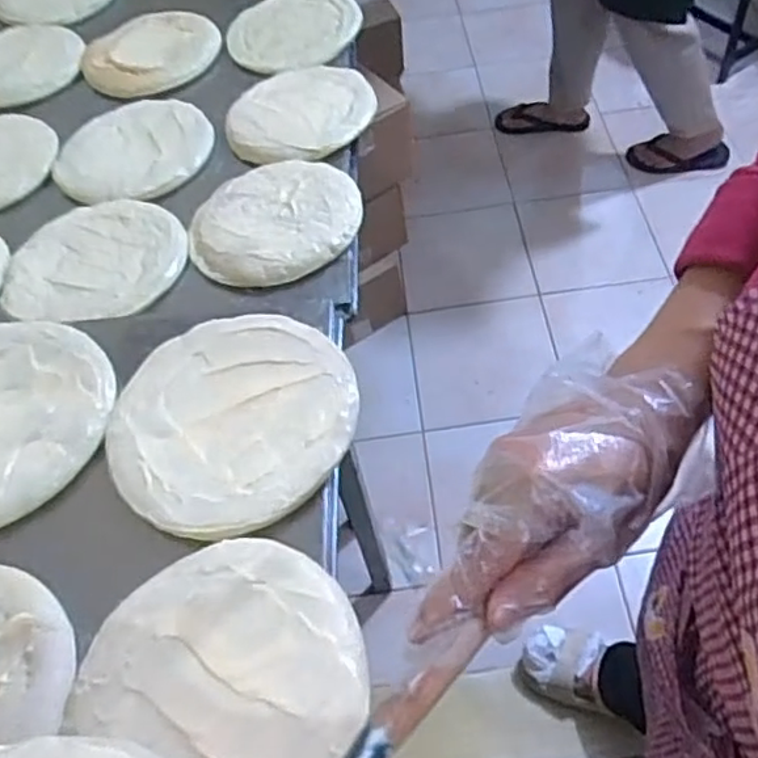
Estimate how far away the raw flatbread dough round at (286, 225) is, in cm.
88.2
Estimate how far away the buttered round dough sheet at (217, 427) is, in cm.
63.4
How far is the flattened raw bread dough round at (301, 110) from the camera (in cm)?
102.0
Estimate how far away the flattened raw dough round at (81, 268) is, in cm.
86.7
